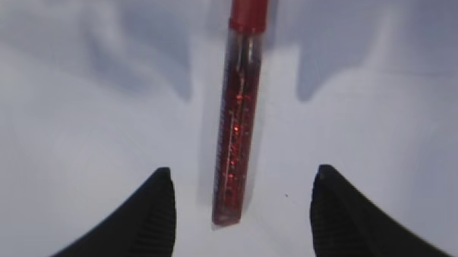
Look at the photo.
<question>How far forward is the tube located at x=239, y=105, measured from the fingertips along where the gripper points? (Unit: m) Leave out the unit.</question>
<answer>0.035</answer>
